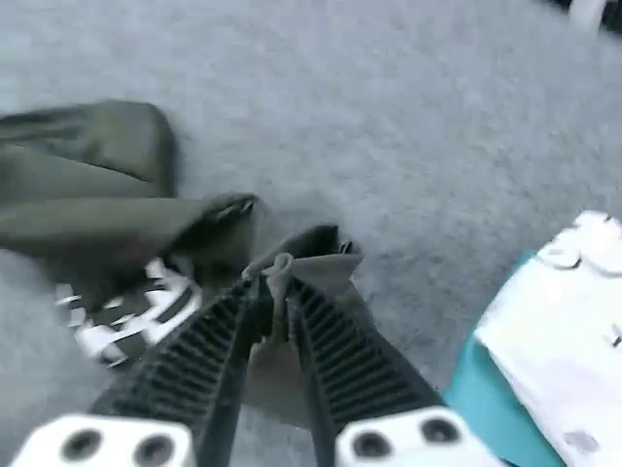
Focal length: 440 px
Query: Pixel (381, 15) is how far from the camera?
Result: About 34.1 cm
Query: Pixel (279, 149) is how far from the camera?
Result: About 31.8 cm
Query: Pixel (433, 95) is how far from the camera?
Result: About 33.5 cm
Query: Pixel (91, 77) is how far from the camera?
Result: About 31.6 cm
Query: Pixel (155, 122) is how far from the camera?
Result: About 30.1 cm
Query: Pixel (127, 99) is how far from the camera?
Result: About 31.5 cm
